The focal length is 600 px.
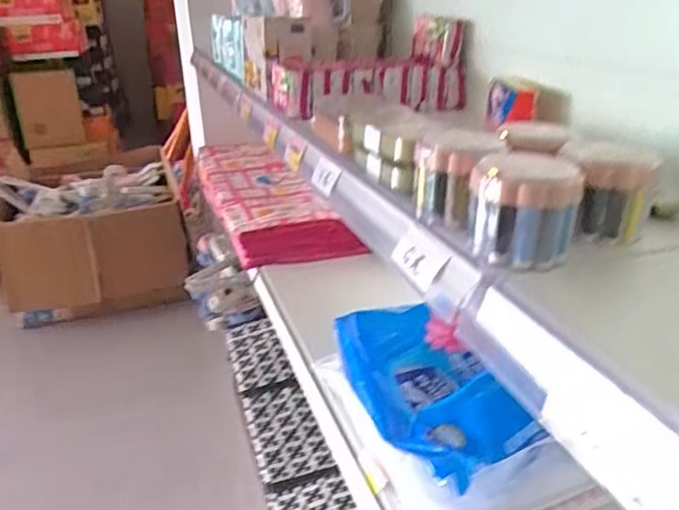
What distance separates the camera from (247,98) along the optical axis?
3.828 feet

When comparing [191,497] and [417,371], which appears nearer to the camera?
[417,371]

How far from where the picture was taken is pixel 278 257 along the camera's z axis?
1453 mm

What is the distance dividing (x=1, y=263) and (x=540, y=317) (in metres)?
2.502

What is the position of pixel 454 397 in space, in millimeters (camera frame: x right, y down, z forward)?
(140, 174, 734)

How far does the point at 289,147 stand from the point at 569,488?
1.896ft

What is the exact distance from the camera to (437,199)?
0.500 metres

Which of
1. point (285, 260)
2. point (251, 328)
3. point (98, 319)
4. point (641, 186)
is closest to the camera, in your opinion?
point (641, 186)

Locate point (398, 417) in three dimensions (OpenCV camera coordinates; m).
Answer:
(0.074, 0.204, 0.760)

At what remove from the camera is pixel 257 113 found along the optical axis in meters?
1.175

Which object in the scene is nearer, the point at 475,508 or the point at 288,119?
the point at 475,508

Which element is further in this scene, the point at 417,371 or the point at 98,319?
the point at 98,319

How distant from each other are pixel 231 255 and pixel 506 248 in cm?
145.1

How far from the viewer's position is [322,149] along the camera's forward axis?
2.465 feet

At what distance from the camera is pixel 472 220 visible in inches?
17.76

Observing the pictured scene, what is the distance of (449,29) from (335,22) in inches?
11.76

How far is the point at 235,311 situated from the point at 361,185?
1.230 m

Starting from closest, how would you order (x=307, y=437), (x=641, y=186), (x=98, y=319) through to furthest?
(x=641, y=186) < (x=307, y=437) < (x=98, y=319)

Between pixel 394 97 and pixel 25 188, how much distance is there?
7.057ft

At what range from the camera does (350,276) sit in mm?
1462

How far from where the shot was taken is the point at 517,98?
2.497 feet

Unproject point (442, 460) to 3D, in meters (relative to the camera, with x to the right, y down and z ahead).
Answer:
(0.113, 0.226, 0.665)

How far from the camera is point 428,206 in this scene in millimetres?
509
